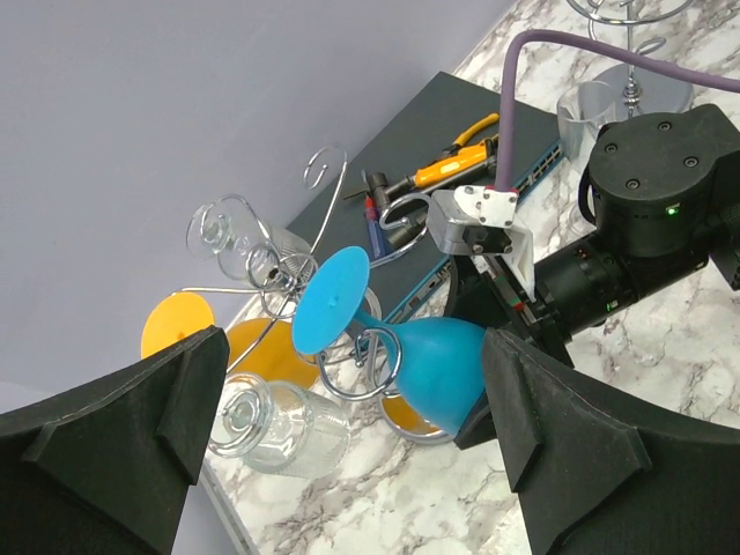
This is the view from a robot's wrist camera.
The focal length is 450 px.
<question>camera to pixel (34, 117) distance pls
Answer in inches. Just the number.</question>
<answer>20.3</answer>
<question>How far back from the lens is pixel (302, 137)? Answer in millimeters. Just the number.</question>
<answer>747</answer>
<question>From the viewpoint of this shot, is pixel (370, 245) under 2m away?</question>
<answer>yes</answer>
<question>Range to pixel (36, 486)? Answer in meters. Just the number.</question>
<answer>0.067</answer>
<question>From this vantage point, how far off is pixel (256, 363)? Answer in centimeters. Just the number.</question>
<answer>42.0</answer>
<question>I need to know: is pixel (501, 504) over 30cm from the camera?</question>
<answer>yes</answer>
